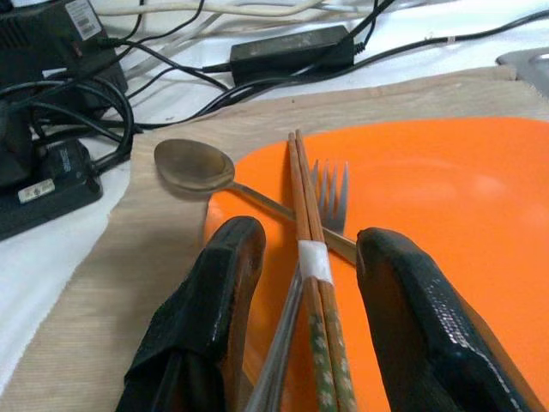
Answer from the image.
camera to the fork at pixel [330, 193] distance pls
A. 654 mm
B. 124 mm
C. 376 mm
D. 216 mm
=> D
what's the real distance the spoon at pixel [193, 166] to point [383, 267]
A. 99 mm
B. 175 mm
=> B
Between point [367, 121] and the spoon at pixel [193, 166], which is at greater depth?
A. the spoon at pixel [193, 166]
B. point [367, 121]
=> B
